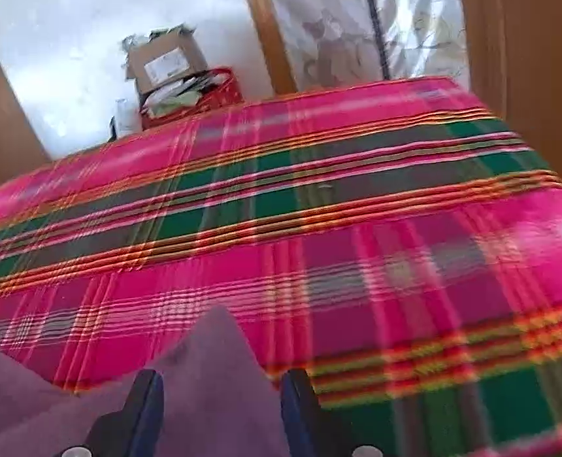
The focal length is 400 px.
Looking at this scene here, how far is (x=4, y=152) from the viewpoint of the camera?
115.5 centimetres

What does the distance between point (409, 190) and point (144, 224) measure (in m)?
0.220

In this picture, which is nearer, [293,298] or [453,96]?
[293,298]

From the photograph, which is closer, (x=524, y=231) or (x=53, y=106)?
(x=524, y=231)

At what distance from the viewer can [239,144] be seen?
424mm

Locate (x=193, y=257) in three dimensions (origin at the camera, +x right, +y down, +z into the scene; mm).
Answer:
(-63, 21, 281)

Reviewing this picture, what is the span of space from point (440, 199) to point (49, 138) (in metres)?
1.543

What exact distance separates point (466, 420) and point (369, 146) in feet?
0.870

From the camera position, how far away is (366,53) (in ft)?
4.950

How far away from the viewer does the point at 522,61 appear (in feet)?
3.277

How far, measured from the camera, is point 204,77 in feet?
3.905

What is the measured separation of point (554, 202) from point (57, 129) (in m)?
1.584

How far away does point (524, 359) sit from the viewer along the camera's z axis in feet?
0.535

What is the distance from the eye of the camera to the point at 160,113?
109.7cm

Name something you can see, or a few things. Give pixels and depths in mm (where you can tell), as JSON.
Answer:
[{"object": "varnished wooden door", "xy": [541, 12]}, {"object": "purple fleece", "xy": [221, 359]}, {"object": "brown cardboard box", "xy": [165, 61], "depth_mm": 1129}]

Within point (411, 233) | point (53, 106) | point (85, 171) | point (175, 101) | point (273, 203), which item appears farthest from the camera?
point (53, 106)

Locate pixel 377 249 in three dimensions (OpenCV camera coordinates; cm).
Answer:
(6.1, 1.2, 24.8)

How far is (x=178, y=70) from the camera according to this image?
1144 mm
